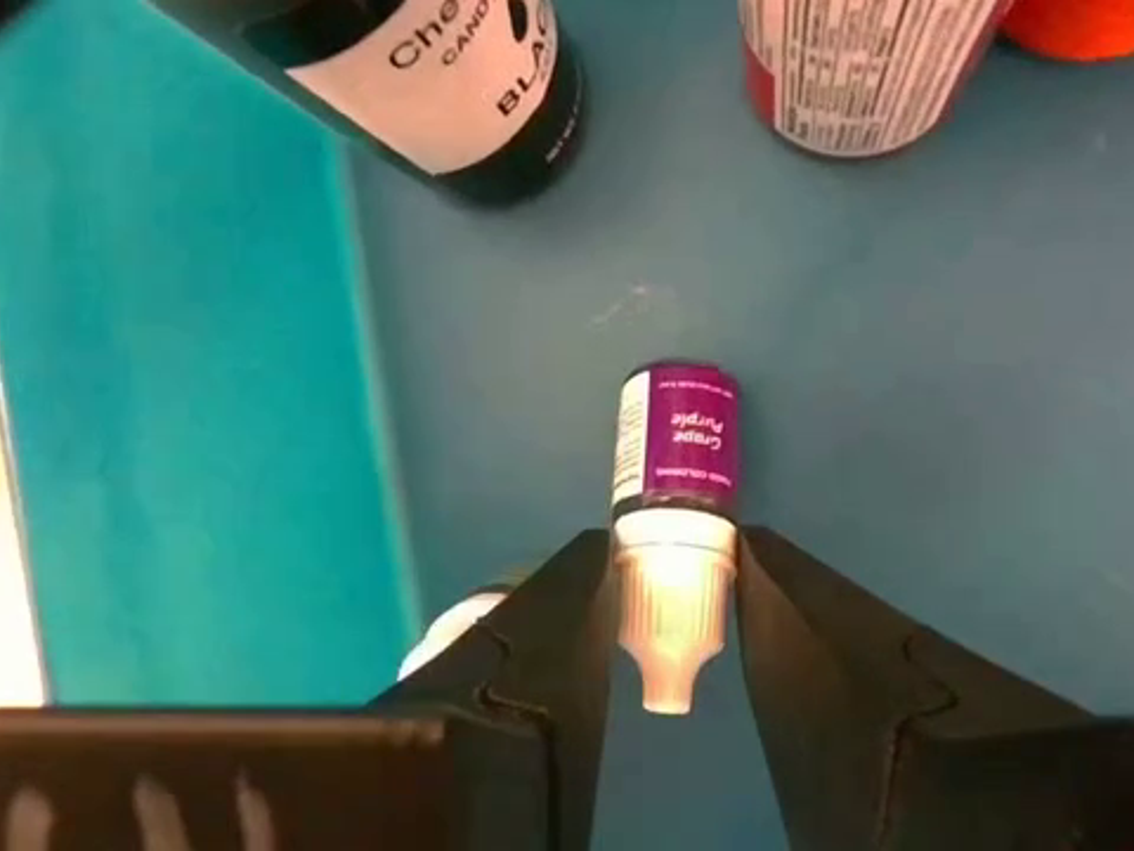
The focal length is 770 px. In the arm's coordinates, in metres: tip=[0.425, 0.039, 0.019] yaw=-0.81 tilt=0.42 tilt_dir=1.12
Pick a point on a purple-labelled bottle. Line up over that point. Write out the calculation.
Purple-labelled bottle: at (674, 473)
Spot straight below the gripper: (681, 566)
Offset right in the image ≈ 0.000 m
Offset up in the image ≈ 0.013 m
Image right, in the arm's axes = (cos(yaw), sin(yaw)) = (cos(-0.81), sin(-0.81)) = (0.689, -0.724)
Image up, in the arm's axes = (-sin(yaw), cos(yaw)) = (0.724, 0.689)
Move = offset right · image right + offset up · image up = 0.000 · (0.689, -0.724) + 0.013 · (0.724, 0.689) = (0.009, 0.009) m
New position = tip + move = (0.425, 0.039) + (0.009, 0.009) = (0.434, 0.048) m
Length of the move = √(0.009² + 0.009²) = 0.013 m
Lined up before the move (within 0.02 m)? 0.013 < 0.02, so yes
